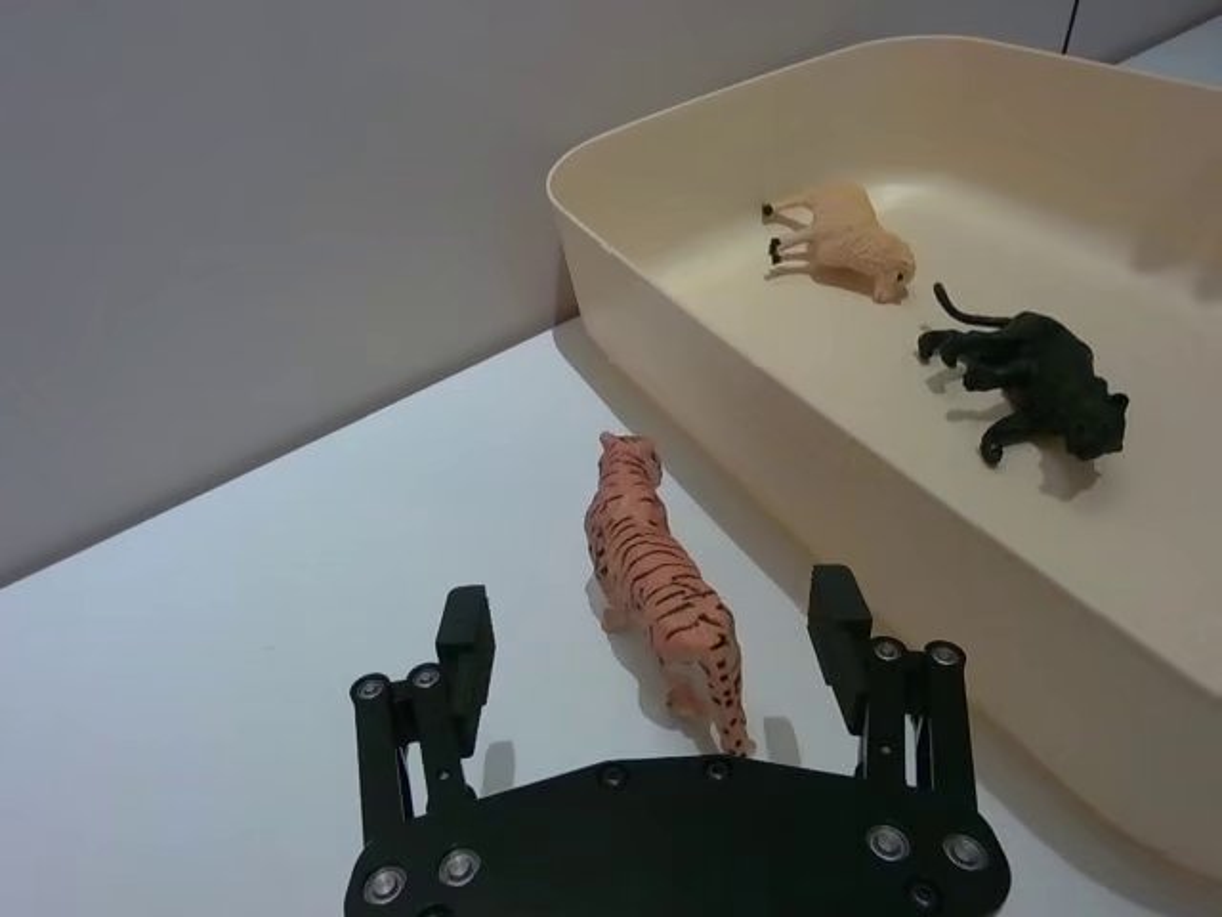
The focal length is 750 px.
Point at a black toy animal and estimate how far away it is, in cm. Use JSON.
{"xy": [1033, 358], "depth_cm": 29.4}
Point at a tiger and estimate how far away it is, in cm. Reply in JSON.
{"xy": [652, 581], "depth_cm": 21.5}
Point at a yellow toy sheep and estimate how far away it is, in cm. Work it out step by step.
Location: (842, 237)
Edges: (764, 219), (911, 252)
Apparent span = sqrt((911 - 764)^2 + (252 - 219)^2) = 151 px
Physical span: about 7.9 cm
Distance from the camera = focal length * physical span / apparent span = 750 * 7.9 / 151 = 39.2 cm
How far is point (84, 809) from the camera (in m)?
0.232
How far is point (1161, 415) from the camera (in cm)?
29.2
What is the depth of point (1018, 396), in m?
0.305
